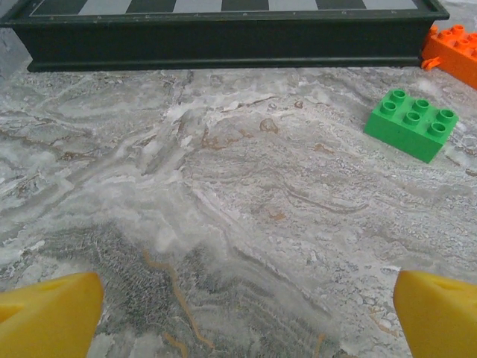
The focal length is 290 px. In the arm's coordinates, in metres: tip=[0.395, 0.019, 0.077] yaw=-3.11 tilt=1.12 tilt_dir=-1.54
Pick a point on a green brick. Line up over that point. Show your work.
Green brick: at (411, 124)
Where the gripper would land: (247, 329)
Offset right in the picture ~ 0.108 m
Offset up in the picture ~ 0.117 m
Picture right, in the arm's axes = (cos(yaw), sin(yaw)) = (cos(-3.11), sin(-3.11)) = (-1.000, -0.032)
Picture up, in the arm's axes = (-sin(yaw), cos(yaw)) = (0.032, -1.000)
Move = offset right * picture right + offset up * picture up = 0.108 * (-1.000, -0.032) + 0.117 * (0.032, -1.000) = (-0.104, -0.120) m
New position = tip + move = (0.395, 0.019) + (-0.104, -0.120) = (0.291, -0.101) m
Length of the move = sqrt((-0.104)**2 + (-0.120)**2) = 0.159 m
Lined up already (within 0.02 m)? 0.159 >= 0.02, so no
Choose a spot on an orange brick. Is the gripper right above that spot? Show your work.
Orange brick: at (453, 46)
Where the gripper would land: (247, 329)
Offset right in the picture ~ 0.174 m
Offset up in the picture ~ 0.208 m
Picture right, in the arm's axes = (cos(yaw), sin(yaw)) = (cos(-3.11), sin(-3.11)) = (-1.000, -0.032)
Picture up, in the arm's axes = (-sin(yaw), cos(yaw)) = (0.032, -1.000)
Move = offset right * picture right + offset up * picture up = 0.174 * (-1.000, -0.032) + 0.208 * (0.032, -1.000) = (-0.167, -0.214) m
New position = tip + move = (0.395, 0.019) + (-0.167, -0.214) = (0.228, -0.195) m
Length of the move = sqrt((-0.167)**2 + (-0.214)**2) = 0.271 m
Lined up (within 0.02 m)? 0.271 >= 0.02, so no
